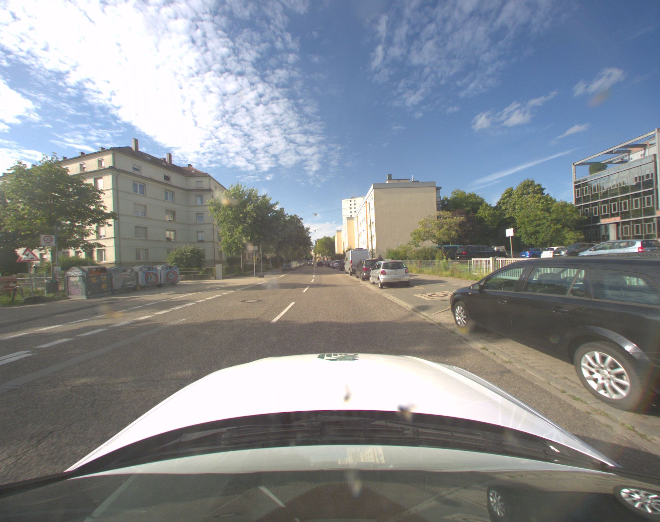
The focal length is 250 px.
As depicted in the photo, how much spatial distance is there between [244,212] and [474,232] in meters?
40.0

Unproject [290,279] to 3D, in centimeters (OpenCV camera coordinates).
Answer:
(-380, 167, 2134)

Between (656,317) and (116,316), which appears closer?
(656,317)

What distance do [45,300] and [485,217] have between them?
57172mm

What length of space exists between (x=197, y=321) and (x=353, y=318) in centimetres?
419

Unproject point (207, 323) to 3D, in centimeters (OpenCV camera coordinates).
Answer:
(-320, 159, 624)

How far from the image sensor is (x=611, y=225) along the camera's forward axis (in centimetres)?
3990

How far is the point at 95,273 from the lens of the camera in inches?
570

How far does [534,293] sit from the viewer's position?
343cm

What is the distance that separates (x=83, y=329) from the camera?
6068 millimetres

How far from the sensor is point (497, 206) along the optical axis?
5261 centimetres

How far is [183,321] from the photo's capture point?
21.5 feet

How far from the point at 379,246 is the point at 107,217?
40050mm

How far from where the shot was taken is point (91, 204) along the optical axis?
49.4 ft

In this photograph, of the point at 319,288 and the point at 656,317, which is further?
the point at 319,288

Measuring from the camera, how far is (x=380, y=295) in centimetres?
1091

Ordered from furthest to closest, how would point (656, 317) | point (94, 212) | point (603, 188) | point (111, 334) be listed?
point (603, 188) > point (94, 212) > point (111, 334) > point (656, 317)

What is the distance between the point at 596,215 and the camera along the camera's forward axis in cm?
4220

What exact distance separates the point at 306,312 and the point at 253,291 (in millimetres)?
6525

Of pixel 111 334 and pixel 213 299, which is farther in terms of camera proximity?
pixel 213 299

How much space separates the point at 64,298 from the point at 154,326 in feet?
44.7

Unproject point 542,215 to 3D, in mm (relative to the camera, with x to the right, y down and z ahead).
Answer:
(34548, -7258, 40961)

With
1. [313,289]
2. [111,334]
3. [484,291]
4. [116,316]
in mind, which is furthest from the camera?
[313,289]
